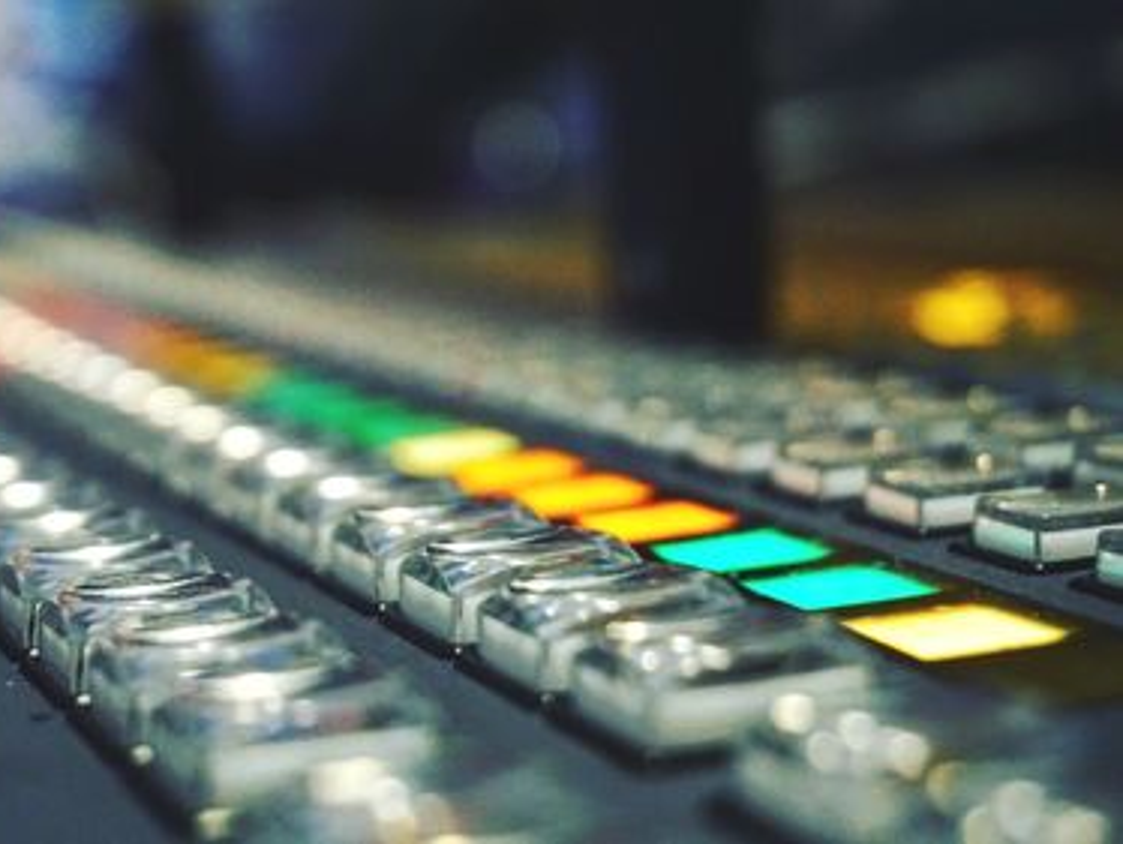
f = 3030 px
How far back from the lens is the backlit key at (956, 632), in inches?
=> Close to 8.9 in.
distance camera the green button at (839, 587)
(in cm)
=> It's 23.9 cm away.
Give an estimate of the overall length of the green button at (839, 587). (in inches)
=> My estimate is 0.6 in.
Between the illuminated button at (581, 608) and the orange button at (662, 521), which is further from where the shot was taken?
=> That would be the orange button.
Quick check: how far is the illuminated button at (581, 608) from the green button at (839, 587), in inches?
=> Estimated: 1.5 in.
